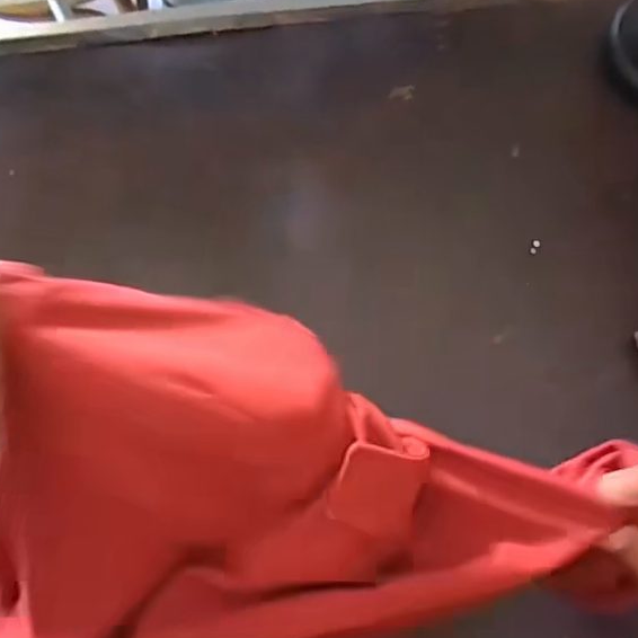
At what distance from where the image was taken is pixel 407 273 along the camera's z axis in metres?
0.558

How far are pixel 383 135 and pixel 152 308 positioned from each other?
0.988ft

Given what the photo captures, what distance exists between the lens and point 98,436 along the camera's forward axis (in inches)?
14.45

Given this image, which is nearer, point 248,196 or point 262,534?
point 262,534

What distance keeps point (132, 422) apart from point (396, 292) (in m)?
0.270

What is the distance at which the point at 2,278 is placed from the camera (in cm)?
35.1

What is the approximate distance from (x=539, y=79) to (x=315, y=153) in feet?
0.750

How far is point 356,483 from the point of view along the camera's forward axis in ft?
1.156

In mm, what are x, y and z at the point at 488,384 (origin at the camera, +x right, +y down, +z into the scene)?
(136, 52, 523)

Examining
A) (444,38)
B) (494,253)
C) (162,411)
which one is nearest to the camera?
(162,411)

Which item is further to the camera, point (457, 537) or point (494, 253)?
point (494, 253)

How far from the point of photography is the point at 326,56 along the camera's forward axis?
59.1cm

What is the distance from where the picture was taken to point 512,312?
0.529 m

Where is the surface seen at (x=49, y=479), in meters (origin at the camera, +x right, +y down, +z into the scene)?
(-0.151, 0.089, 0.384)

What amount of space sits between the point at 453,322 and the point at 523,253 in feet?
0.278

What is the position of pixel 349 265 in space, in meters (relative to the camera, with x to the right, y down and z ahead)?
(0.027, -0.047, 0.565)

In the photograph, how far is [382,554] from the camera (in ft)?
1.197

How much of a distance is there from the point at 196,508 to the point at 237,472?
0.037 m

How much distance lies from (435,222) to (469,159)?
70 mm

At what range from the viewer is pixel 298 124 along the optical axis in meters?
0.575

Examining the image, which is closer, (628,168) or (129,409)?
(129,409)

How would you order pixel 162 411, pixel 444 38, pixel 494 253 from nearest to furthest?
1. pixel 162 411
2. pixel 494 253
3. pixel 444 38

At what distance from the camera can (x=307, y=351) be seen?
38.2 centimetres
